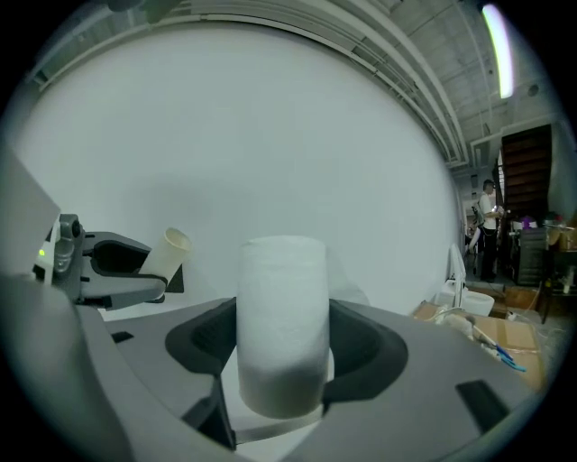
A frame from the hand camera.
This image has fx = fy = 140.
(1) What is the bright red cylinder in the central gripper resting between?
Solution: The cylinder in the central gripper is white rather than red, and it sits between the gripper's dark fingertips.
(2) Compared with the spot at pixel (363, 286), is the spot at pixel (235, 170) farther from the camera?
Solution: No.
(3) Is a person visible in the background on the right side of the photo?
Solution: Yes, a person is standing in the background on the right.
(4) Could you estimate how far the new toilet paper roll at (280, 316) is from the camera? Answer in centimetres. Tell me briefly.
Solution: Somewhere near 7.8 centimetres.
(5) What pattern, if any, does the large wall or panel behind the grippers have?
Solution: Plain, with no pattern
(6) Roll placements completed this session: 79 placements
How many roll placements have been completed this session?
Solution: A total of 79 placements have been completed this session.
